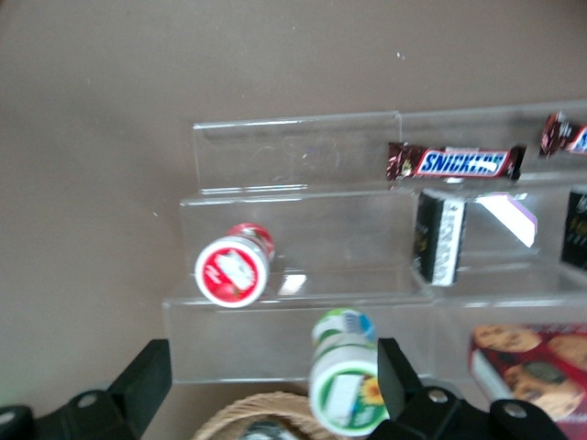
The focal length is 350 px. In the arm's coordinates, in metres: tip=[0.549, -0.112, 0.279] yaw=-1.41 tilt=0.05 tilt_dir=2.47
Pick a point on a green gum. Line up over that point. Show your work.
Green gum: at (347, 381)
Spot straight below the gripper: (299, 226)
Offset right in the image: about 0.037 m
Offset up in the image: about -0.056 m
Image right, in the arm's axes = (cos(yaw), sin(yaw)) = (cos(-1.41), sin(-1.41)) = (0.160, -0.987)
Image up, in the arm's axes = (-sin(yaw), cos(yaw)) = (0.987, 0.160)
Move = offset right * image right + offset up * image up = 0.037 * (0.160, -0.987) + (-0.056) * (0.987, 0.160) = (-0.049, -0.045) m
Goal = tip + move = (0.549, -0.112) + (-0.049, -0.045) = (0.500, -0.157) m
Distance to move = sqrt((-0.049)^2 + (-0.045)^2) = 0.067 m
Lined up to begin with (within 0.02 m)? 0.067 >= 0.02, so no
